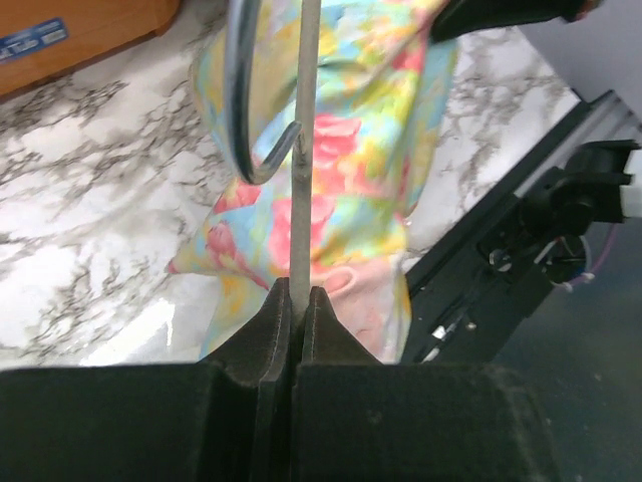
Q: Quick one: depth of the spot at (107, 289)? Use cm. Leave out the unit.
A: 38.8
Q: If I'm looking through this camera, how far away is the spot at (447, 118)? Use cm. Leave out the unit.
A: 55.3
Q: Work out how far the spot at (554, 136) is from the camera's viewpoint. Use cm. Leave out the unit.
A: 59.9
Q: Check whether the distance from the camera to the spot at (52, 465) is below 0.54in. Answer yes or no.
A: No
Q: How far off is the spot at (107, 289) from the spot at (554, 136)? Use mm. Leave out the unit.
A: 643
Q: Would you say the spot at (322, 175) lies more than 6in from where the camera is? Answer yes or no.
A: Yes
